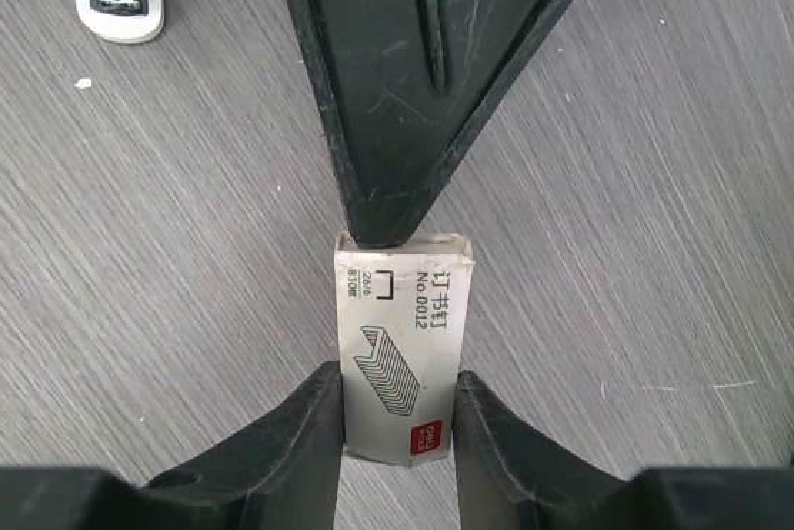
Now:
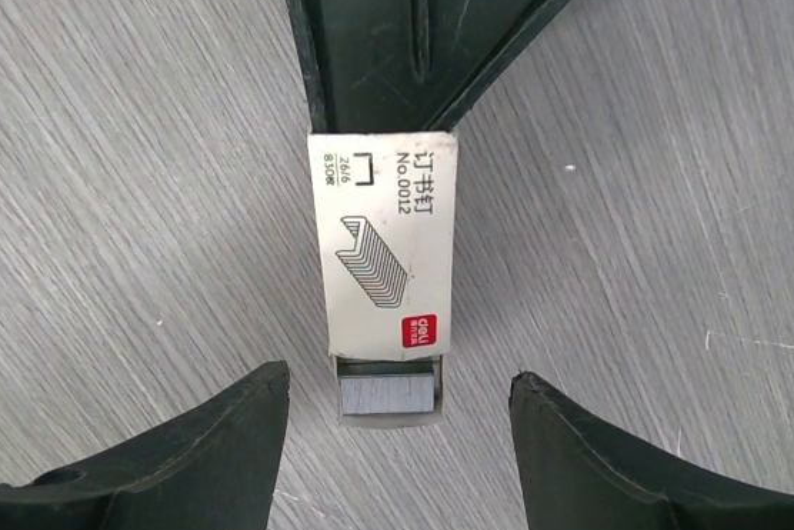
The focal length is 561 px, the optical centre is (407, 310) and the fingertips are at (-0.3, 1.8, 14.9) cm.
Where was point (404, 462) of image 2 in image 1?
[362, 522]
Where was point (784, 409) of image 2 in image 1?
[676, 441]
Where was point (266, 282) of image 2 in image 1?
[232, 376]
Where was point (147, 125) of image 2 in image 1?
[129, 257]
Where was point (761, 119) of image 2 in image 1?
[613, 214]
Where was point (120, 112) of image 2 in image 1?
[106, 249]
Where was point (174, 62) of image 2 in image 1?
[150, 208]
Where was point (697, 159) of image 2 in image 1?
[569, 247]
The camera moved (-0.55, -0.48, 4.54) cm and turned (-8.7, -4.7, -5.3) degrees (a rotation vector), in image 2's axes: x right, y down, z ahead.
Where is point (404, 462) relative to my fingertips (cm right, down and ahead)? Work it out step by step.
In image 1: (362, 522)
Lens distortion: small
Without the rotation = (362, 522) rotated by (8.7, 4.7, 5.3) degrees = (394, 426)
Parallax in y = 426 − 462 = -36 px
Pixels from centre = 426 − 310 = 116 px
Depth = (focal length × move down − pixels from centre × move ahead) ÷ parallax = (561 × (-0.48) − 116 × 4.54) ÷ (-36) = (-269.28 − 526.64) ÷ (-36) = -795.92 ÷ (-36) = 22.1 cm
Right of the camera = (x − centre x) × depth ÷ focal length = (404 − 407) × 22.1 ÷ 561 = -0.1 cm
Down from the camera = (y − centre y) × depth ÷ focal length = (462 − 310) × 22.1 ÷ 561 = 6.0 cm
Offset = (right, down, depth) − fingertips = (-0.1, 6.0, 22.1) − (-0.3, 1.8, 14.9) = (0.2, 4.2, 7.2) cm
Between the fingers? no
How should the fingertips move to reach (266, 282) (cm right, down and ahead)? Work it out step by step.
In image 1: (232, 376)
Lens distortion: small, but the parallax is too slight for a reliable depth
Depth ≈ 19.8 cm
Right of the camera = (x − centre x) × depth ÷ focal length = (266 − 407) × 19.8 ÷ 561 = -5.0 cm
Down from the camera = (y − centre y) × depth ÷ focal length = (282 − 310) × 19.8 ÷ 561 = -1.0 cm
Offset = (right, down, depth) − fingertips = (-5.0, -1.0, 19.8) − (-0.3, 1.8, 14.9) = (-4.7, -2.8, 4.9) cm
Between the fingers? no
